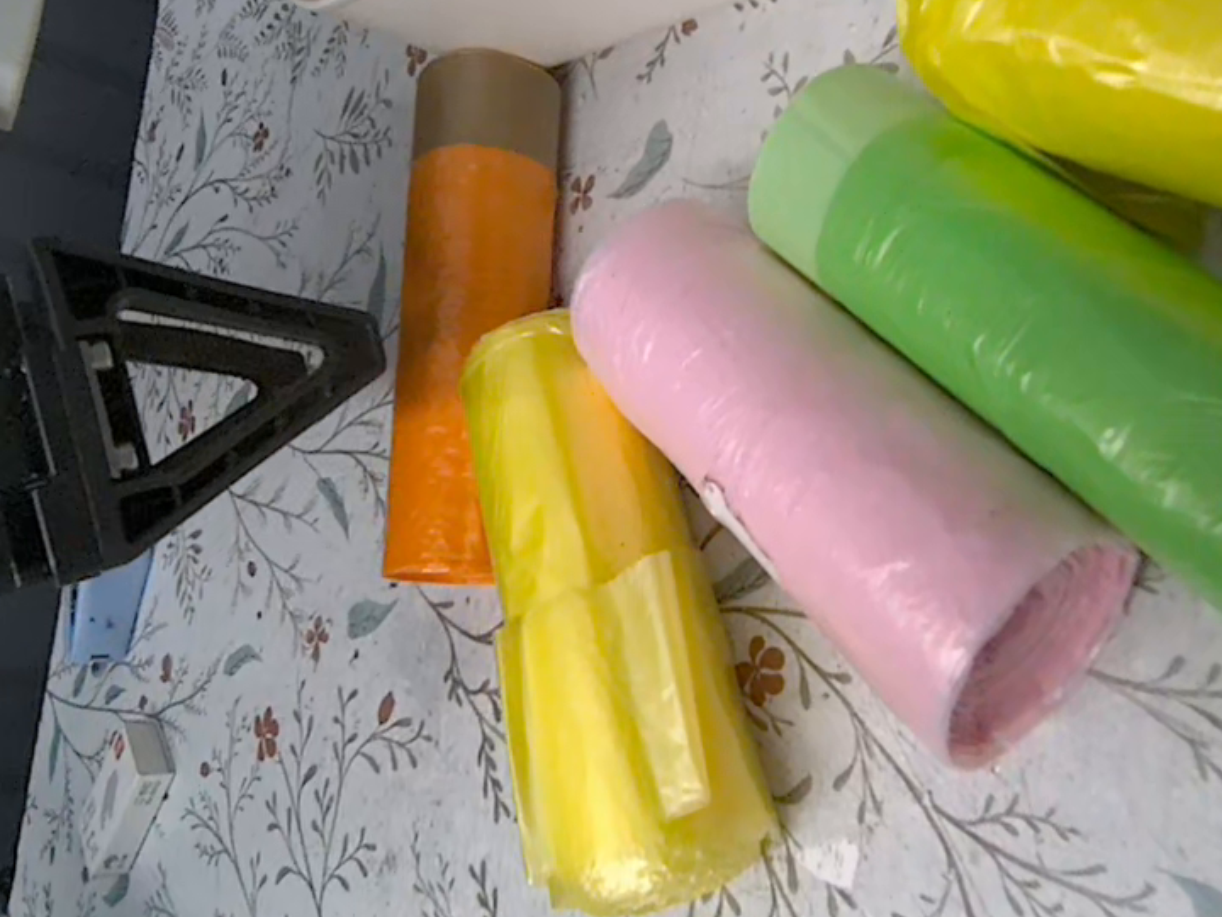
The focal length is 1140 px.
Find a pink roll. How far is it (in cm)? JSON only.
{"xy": [944, 559], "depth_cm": 19.4}
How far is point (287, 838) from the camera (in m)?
0.410
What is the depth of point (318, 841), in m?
0.397
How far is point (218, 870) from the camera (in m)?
0.440
